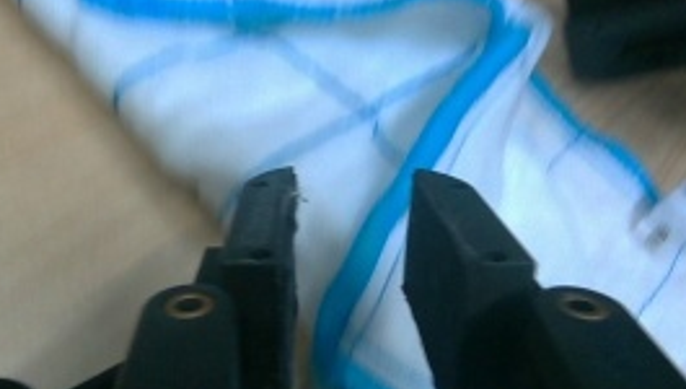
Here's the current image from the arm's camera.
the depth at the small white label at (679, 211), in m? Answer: 0.178 m
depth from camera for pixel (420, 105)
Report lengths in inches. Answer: 6.0 in
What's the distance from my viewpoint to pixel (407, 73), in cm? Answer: 16.3 cm
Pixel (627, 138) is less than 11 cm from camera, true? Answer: No
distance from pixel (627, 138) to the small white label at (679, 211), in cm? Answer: 3.7 cm
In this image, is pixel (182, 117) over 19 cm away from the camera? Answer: No
